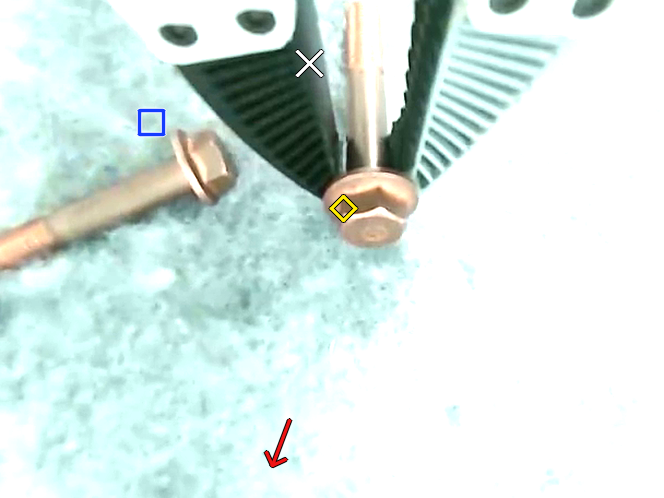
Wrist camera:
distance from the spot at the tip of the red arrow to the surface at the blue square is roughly 9.4 cm
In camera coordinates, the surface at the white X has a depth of 8.7 cm.
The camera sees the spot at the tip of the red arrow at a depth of 11.5 cm.
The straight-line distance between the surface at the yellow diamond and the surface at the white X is 3.3 cm.
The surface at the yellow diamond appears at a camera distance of 10.9 cm.
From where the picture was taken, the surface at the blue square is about 13.5 cm away.
